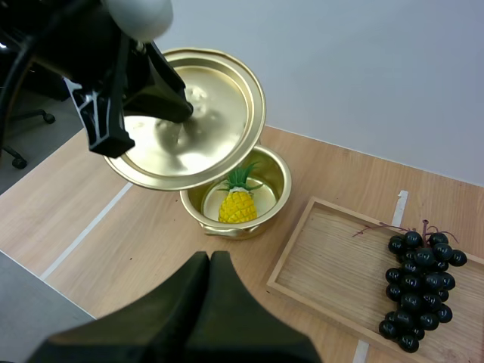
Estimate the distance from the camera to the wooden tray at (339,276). about 39.4 cm
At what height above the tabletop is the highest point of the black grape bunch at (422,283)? about 7.0 cm
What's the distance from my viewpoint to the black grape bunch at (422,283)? about 33.2 cm
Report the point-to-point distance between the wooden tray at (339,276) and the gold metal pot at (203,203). about 23.8 cm
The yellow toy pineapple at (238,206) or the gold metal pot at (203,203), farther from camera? the gold metal pot
